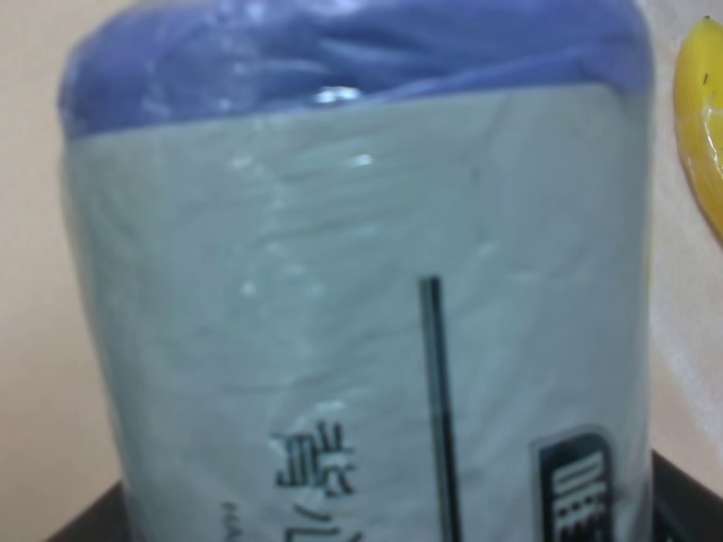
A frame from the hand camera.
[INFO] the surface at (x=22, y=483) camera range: 32.4cm
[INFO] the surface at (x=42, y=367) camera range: 34.4cm
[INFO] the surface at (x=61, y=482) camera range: 32.6cm
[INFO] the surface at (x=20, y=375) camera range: 34.2cm
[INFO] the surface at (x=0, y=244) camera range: 36.4cm
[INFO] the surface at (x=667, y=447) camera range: 35.4cm
